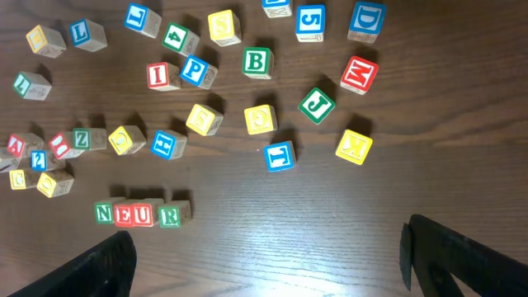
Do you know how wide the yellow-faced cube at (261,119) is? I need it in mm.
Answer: 35 mm.
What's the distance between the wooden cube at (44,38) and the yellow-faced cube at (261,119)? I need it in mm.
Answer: 339 mm.
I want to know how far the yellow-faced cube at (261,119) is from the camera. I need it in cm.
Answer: 30.8 cm.
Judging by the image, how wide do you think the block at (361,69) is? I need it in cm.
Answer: 3.0 cm.
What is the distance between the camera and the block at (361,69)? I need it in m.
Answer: 0.276 m.
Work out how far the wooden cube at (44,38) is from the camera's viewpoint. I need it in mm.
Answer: 377 mm.
